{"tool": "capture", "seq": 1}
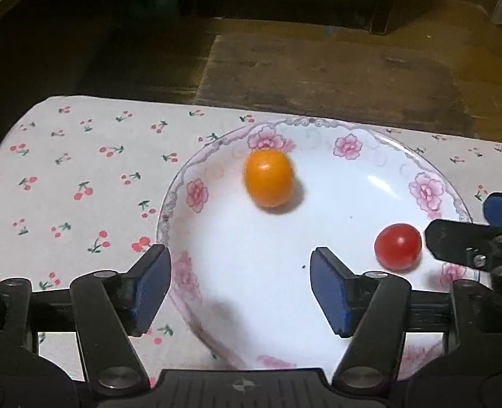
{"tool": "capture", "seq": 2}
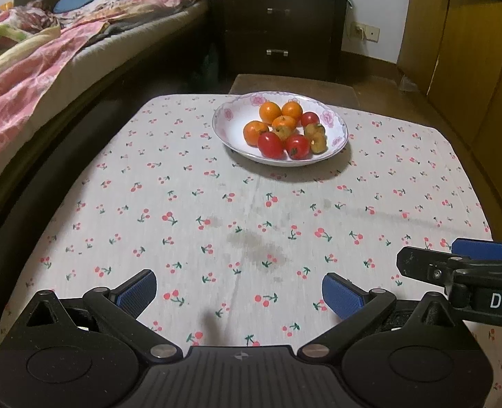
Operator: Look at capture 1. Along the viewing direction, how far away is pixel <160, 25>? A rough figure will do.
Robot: about 89 centimeters
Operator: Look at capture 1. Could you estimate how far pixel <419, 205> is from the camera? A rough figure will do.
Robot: about 25 centimeters
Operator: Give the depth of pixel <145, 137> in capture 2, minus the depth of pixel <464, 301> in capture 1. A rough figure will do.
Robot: 27 centimeters
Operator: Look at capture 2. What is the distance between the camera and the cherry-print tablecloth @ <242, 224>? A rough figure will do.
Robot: about 26 centimeters
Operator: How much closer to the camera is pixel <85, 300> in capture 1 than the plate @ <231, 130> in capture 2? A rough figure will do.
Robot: 26 centimeters
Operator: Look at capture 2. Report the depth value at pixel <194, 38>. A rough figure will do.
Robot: about 75 centimeters
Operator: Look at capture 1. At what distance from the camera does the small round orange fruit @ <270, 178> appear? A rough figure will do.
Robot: about 24 centimeters
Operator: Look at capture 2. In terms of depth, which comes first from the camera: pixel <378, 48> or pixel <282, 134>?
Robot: pixel <282, 134>
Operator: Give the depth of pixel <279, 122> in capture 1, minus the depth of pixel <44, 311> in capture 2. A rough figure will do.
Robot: 21 centimeters
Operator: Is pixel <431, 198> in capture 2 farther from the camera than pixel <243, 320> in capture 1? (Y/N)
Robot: Y
